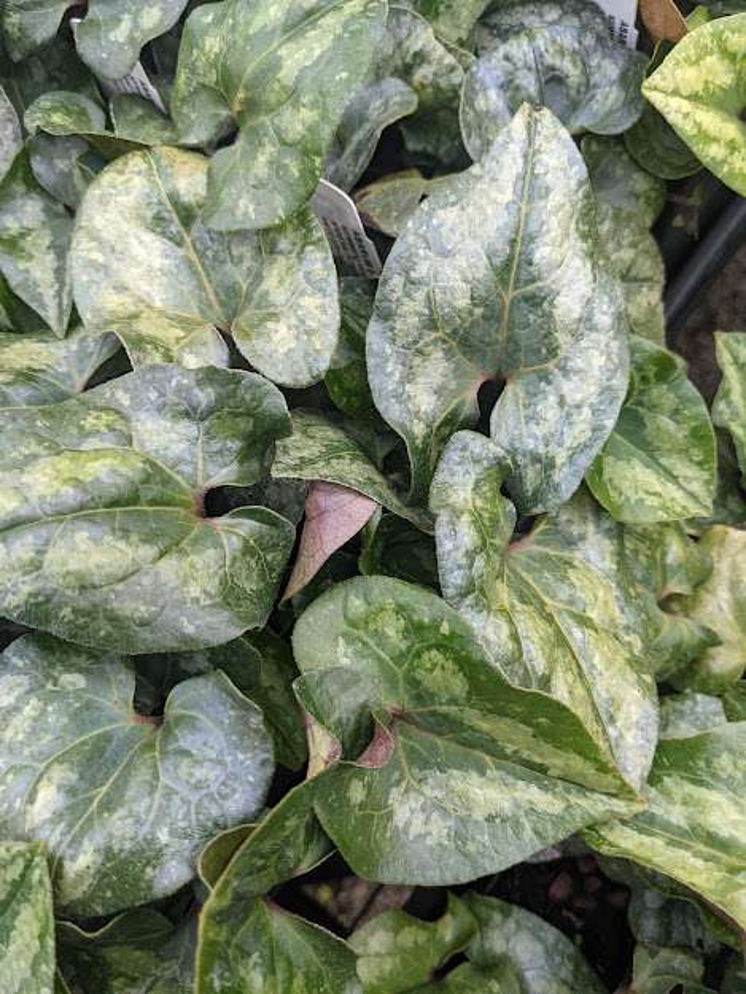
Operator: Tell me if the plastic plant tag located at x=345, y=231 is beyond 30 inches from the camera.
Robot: No.
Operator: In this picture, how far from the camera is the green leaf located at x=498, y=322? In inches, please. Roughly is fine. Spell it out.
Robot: Eighteen inches.
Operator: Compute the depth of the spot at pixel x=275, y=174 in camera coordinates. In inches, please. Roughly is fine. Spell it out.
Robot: Eighteen inches.
